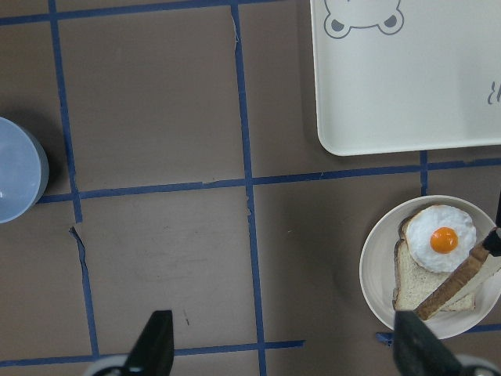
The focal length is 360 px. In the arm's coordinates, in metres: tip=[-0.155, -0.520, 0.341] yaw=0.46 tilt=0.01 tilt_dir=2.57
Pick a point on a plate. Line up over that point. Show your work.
Plate: at (376, 272)
Spot straight below the gripper: (263, 206)
Offset right in the image ≈ 0.158 m
Offset up in the image ≈ -0.094 m
Image right, in the arm's axes = (cos(yaw), sin(yaw)) = (cos(0.46), sin(0.46)) = (0.896, 0.444)
Image up, in the arm's axes = (-sin(yaw), cos(yaw)) = (-0.444, 0.896)
Move = offset right * image right + offset up * image up = 0.158 * (0.896, 0.444) + (-0.094) * (-0.444, 0.896) = (0.183, -0.014) m
Target = tip + move = (-0.155, -0.520) + (0.183, -0.014) = (0.028, -0.534) m
Distance to move = sqrt(0.183^2 + (-0.014)^2) = 0.184 m
Lined up already (within 0.02 m)? 0.184 >= 0.02, so no
